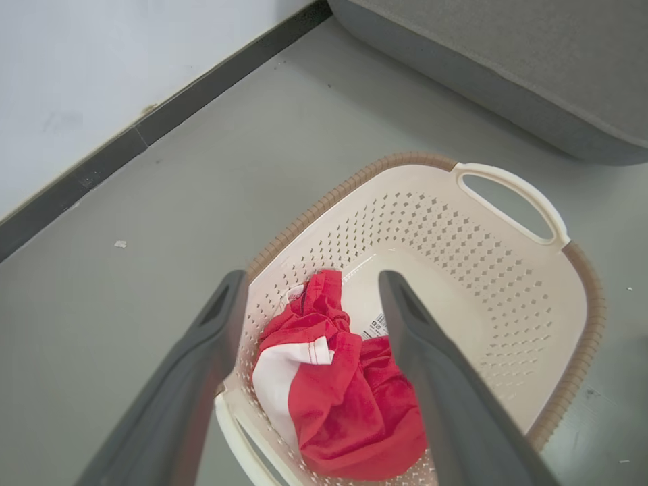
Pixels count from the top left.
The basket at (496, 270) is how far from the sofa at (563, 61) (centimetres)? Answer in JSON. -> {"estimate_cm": 24.5}
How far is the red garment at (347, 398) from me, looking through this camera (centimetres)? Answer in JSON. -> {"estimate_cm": 27.7}
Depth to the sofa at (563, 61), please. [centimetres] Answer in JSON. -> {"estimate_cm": 34.8}
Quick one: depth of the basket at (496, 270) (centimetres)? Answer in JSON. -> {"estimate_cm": 32.8}
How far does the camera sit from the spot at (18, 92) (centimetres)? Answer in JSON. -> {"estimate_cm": 34.5}
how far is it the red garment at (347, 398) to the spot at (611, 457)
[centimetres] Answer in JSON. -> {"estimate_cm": 29.7}
